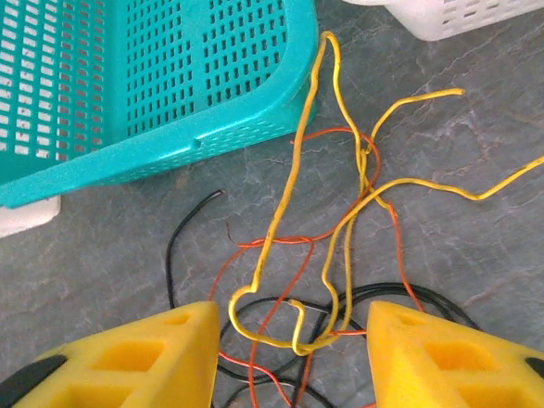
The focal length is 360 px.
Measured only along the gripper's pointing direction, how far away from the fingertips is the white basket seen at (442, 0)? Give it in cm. Approx. 12cm
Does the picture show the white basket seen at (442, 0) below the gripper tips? No
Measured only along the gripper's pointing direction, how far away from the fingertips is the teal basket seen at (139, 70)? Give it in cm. Approx. 28cm
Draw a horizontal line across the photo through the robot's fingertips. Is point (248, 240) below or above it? Above
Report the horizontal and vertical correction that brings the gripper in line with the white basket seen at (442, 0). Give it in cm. Right 7cm, then up 8cm
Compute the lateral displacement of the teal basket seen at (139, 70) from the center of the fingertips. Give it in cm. Left 14cm
